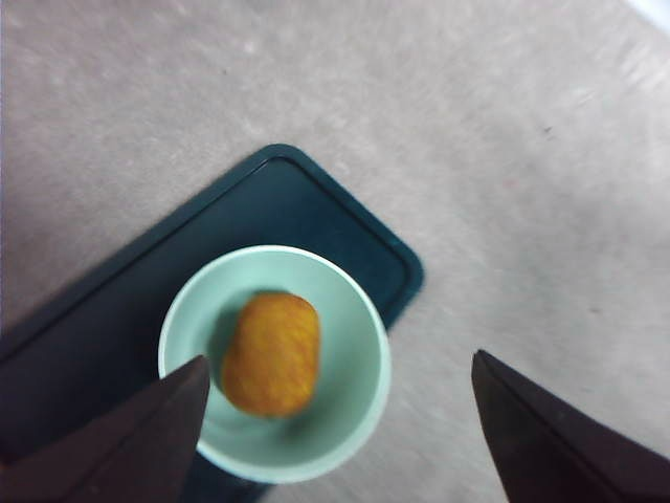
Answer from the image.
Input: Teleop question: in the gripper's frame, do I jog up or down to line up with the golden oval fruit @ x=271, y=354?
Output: down
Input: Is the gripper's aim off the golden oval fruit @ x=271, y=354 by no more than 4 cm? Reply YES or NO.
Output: NO
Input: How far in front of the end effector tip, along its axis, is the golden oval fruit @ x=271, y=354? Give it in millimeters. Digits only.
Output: 120
